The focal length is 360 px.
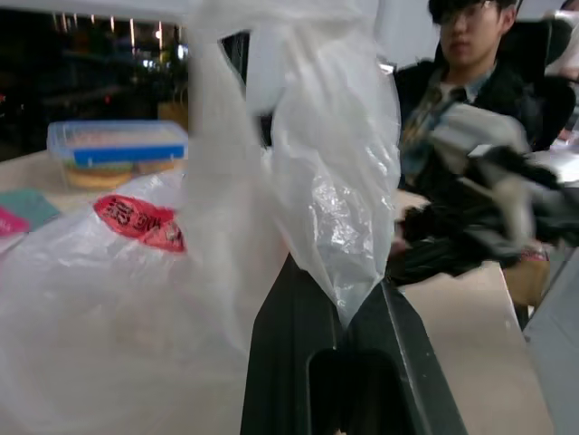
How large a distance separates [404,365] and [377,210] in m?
0.03

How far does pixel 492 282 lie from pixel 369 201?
0.43 meters

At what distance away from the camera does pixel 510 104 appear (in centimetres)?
84.4

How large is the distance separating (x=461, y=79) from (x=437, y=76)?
2.39 inches

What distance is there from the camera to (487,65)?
0.86 meters

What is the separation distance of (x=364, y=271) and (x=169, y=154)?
0.51 m

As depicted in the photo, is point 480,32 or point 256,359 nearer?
point 256,359

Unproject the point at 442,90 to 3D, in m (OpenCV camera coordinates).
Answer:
(0.392, -0.331, 0.911)

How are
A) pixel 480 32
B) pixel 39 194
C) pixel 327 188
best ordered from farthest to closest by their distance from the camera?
pixel 480 32
pixel 39 194
pixel 327 188

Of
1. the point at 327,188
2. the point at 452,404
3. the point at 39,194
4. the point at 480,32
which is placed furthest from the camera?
the point at 480,32

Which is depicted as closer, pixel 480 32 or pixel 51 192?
pixel 51 192

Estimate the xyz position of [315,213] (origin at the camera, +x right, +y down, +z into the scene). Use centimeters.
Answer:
(0.5, -0.1, 7.0)

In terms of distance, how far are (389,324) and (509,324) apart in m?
0.39

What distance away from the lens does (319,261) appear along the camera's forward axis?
67 mm

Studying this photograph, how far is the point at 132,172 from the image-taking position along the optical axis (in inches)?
20.63

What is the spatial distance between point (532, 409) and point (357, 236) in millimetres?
319

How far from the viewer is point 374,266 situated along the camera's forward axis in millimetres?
67

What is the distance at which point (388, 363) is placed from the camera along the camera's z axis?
0.180ft

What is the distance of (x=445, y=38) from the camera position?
0.85 m

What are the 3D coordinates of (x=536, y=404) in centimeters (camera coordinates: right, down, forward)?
(20.2, 15.2, 29.0)

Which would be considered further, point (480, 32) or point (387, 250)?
point (480, 32)

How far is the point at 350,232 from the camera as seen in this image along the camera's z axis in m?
0.07

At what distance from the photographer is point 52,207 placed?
1.395ft
